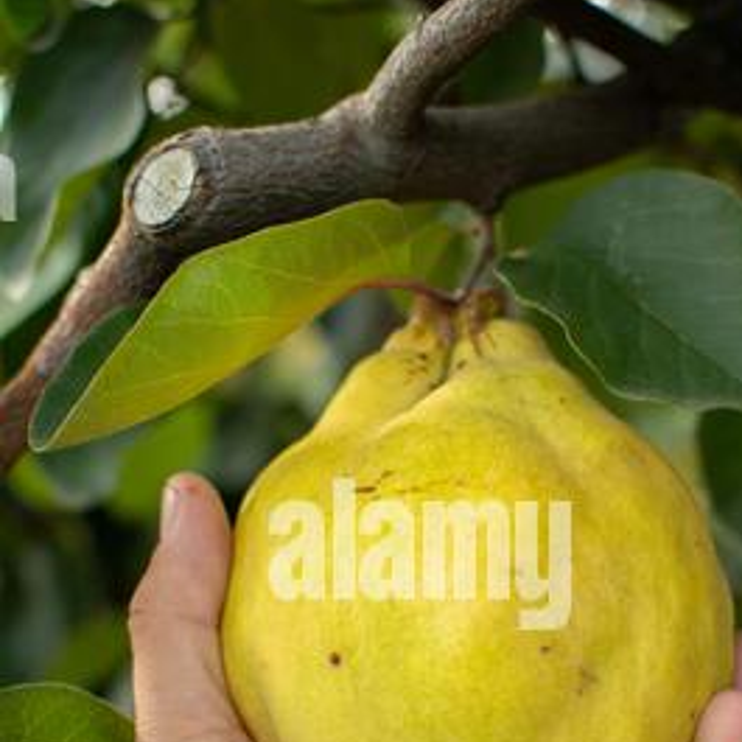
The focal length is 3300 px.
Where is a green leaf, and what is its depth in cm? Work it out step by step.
Position in the image: (231, 315)
Endpoints: (32, 429), (424, 208)
Span in the image = sqrt((424 - 32)**2 + (429 - 208)**2) = 450 px
Physical span ~ 8.5 cm
Distance = focal length * physical span / span in the image = 3300 * 8.5 / 450 = 62.3 cm
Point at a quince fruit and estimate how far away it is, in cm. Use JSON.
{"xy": [455, 667], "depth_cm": 59.6}
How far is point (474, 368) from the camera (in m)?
0.647
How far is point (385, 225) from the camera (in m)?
0.636
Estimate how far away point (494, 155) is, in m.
0.679
